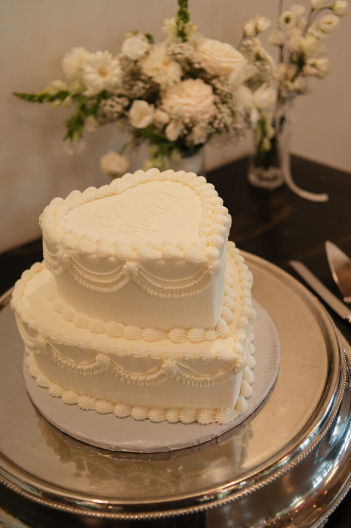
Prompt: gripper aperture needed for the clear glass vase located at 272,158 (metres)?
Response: 0.056 metres

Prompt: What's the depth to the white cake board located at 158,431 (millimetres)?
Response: 694 millimetres

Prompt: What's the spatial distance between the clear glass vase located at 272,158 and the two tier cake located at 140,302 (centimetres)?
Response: 54.1 centimetres

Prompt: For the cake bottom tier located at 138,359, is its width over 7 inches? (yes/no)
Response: yes

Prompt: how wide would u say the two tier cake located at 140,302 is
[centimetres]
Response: 23.7 centimetres

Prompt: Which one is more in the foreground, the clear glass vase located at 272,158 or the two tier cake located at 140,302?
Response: the two tier cake

